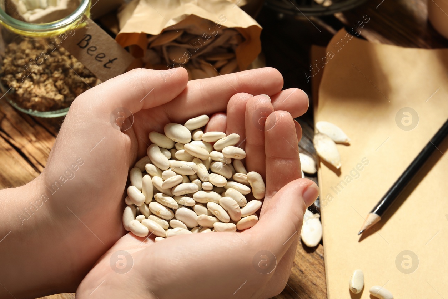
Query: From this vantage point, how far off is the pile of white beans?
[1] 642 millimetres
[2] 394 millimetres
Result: [2]
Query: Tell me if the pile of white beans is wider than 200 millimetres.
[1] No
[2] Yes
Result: [1]
